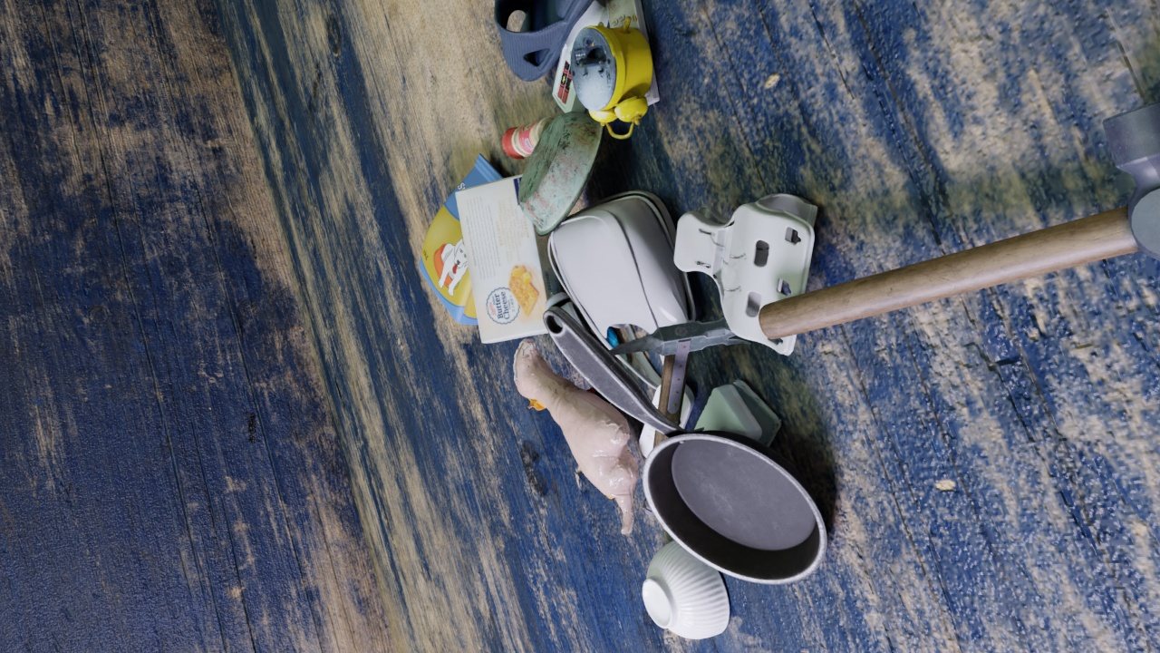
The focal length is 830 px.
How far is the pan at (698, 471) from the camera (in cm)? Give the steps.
Edges: (548, 332), (824, 522)
True span ≈ 31.8 cm
Apparent span = √((824 - 548)² + (522 - 332)²) = 335 px
Depth = focal length × true span / apparent span = 830 × 31.8 / 335 = 78.8 cm
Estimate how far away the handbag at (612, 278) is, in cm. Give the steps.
Edges: (599, 203), (643, 335)
True span ≈ 15.8 cm
Apparent span = √((643 - 599)² + (335 - 203)²) = 139 px
Depth = focal length × true span / apparent span = 830 × 15.8 / 139 = 94.3 cm
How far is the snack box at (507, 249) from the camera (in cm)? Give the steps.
Edges: (496, 182), (523, 338)
True span ≈ 21.0 cm
Apparent span = √((523 - 496)² + (338 - 182)²) = 158 px
Depth = focal length × true span / apparent span = 830 × 21.0 / 158 = 110.3 cm
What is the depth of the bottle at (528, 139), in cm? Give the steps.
Edges: (502, 135), (550, 121)
True span ≈ 6.3 cm
Apparent span = √((550 - 502)² + (135 - 121)²) = 50 px
Depth = focal length × true span / apparent span = 830 × 6.3 / 50 = 104.6 cm
